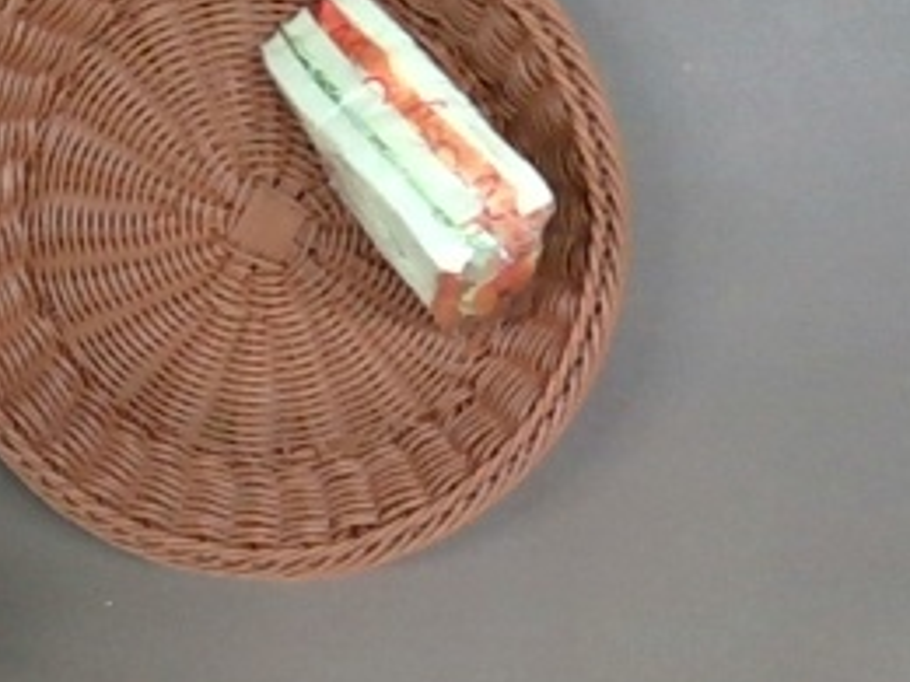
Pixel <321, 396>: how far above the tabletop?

1.6cm

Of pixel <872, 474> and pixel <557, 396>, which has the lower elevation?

Pixel <872, 474>

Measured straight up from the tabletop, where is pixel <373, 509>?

3.9cm

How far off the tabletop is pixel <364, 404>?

1.7cm

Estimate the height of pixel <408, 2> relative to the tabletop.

2.8cm

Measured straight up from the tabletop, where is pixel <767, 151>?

0.0cm

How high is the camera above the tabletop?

59.6cm

